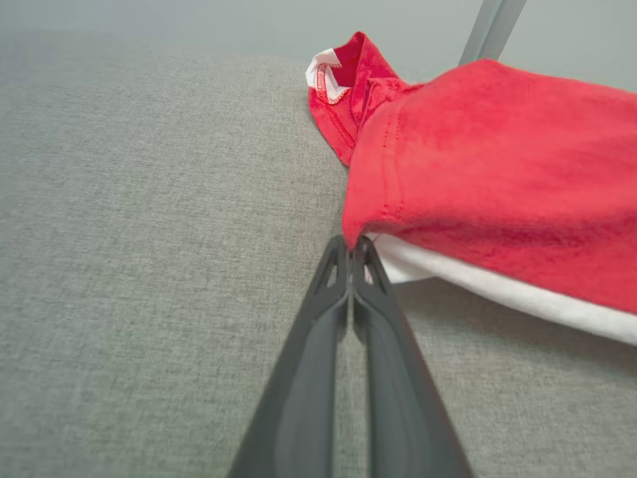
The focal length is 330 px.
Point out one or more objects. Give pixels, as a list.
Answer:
- garment (543, 180)

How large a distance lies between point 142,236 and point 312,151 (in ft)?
0.349

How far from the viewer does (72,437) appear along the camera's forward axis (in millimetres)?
100

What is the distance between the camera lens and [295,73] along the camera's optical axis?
284 mm

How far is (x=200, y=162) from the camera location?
181mm

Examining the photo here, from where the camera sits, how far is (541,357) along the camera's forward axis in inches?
5.15

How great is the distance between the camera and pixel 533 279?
0.402ft

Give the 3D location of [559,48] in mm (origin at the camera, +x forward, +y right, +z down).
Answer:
(551, 448, -356)

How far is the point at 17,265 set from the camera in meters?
0.131

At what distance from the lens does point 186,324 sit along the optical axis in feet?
0.408

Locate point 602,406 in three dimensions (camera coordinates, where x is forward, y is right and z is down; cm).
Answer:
(12.1, 11.4, 6.8)

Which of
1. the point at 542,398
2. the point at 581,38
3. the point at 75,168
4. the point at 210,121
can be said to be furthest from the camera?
the point at 581,38

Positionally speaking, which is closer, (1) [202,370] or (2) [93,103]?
(1) [202,370]

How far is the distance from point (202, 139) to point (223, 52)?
6.34 inches

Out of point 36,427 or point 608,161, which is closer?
point 36,427

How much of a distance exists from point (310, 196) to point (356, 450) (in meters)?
0.116

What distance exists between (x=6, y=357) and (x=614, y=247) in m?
0.235

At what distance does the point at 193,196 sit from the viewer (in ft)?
0.539
